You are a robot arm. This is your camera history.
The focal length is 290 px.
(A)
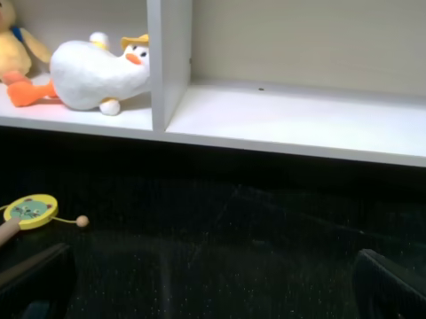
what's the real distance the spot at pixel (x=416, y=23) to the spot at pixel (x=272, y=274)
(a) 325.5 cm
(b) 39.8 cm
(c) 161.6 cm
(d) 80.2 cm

b

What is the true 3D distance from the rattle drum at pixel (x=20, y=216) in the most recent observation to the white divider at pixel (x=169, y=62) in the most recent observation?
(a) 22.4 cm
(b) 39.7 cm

a

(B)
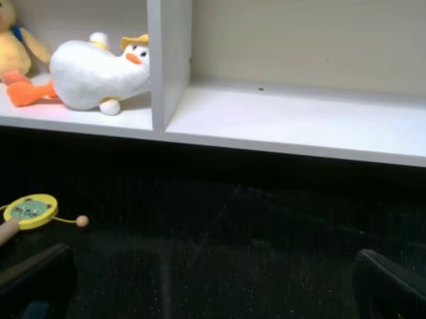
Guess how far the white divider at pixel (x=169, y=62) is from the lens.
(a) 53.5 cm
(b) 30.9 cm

b

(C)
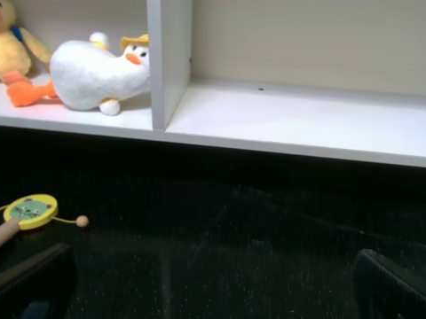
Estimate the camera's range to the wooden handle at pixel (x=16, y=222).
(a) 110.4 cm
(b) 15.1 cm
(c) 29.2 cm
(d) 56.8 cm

c

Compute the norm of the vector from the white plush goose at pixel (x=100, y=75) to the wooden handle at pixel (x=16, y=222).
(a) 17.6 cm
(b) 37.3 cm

a

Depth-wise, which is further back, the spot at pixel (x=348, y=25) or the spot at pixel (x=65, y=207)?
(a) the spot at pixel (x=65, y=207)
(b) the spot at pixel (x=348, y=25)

b

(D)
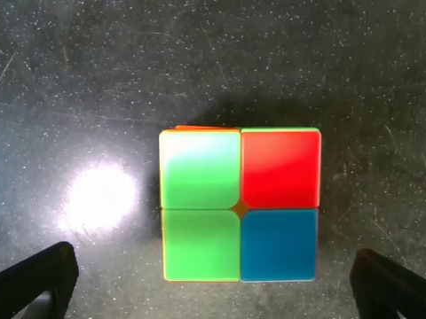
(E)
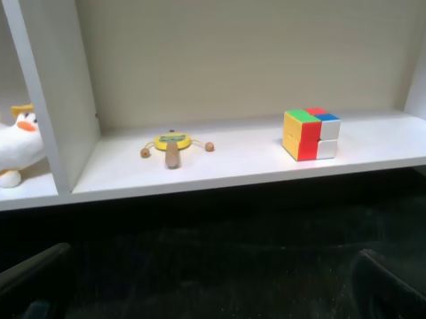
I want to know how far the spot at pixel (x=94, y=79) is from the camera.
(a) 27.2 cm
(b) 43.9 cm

b

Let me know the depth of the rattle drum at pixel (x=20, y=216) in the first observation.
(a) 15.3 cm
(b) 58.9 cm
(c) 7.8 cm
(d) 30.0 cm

d

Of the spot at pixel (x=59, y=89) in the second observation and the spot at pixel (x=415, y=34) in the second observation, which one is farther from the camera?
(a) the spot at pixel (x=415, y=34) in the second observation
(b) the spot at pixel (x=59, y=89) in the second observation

a

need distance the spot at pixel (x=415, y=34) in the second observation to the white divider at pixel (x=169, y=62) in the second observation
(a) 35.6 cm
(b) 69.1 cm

a

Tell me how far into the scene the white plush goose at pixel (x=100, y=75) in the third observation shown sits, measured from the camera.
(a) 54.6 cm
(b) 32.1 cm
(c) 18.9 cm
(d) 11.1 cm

b

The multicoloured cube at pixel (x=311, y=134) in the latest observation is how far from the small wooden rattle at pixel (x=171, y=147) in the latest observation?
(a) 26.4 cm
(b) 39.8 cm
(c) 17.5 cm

c

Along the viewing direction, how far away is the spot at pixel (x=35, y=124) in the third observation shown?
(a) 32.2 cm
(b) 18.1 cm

a

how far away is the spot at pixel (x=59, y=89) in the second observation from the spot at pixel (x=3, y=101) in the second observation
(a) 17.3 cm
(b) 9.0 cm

b

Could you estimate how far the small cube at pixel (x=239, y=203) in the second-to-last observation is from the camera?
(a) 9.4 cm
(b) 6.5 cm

a

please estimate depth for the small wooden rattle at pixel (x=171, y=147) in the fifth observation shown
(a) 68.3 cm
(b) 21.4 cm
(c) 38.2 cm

c

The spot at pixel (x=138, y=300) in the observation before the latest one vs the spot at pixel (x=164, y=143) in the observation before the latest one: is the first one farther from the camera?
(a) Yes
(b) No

a

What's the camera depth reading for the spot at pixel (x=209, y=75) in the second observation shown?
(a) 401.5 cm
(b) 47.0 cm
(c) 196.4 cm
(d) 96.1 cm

b

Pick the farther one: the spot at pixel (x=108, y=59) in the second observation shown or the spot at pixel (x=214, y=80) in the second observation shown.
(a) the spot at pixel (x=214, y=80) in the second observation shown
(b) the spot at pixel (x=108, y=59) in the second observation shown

a

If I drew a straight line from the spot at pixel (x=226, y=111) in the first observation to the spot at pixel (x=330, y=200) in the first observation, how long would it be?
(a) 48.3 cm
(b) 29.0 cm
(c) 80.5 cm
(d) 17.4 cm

d

